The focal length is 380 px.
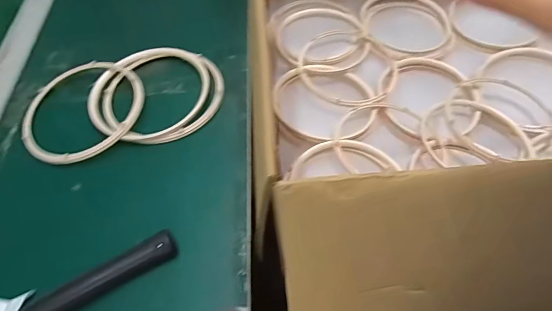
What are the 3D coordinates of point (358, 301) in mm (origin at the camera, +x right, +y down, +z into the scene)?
(61, 109, 283)

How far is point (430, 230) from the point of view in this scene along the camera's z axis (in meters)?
0.256

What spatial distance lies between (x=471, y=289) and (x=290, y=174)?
0.718ft

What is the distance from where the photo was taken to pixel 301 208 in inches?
9.62

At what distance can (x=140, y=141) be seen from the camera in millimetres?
414

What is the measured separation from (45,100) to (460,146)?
509 millimetres

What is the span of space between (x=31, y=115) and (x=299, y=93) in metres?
0.327

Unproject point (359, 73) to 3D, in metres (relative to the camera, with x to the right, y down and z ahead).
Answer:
(0.123, -0.121, 0.558)

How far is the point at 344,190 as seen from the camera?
9.42 inches

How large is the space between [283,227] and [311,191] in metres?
0.034

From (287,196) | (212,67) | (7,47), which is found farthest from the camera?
(7,47)

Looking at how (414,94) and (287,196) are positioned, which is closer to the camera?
(287,196)

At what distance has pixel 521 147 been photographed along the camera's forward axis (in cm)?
47.8

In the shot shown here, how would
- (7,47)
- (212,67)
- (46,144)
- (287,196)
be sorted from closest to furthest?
(287,196), (46,144), (212,67), (7,47)

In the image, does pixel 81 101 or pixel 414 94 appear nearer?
pixel 81 101

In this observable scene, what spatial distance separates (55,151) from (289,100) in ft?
0.923

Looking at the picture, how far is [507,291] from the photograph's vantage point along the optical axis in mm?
270

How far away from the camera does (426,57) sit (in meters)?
0.564

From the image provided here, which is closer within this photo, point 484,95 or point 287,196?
point 287,196

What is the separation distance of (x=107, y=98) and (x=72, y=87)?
0.185 ft

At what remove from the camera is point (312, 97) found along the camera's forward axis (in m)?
0.513

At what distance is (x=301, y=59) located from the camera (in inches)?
21.24

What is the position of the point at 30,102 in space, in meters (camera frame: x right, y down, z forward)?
(-0.302, -0.066, 0.467)
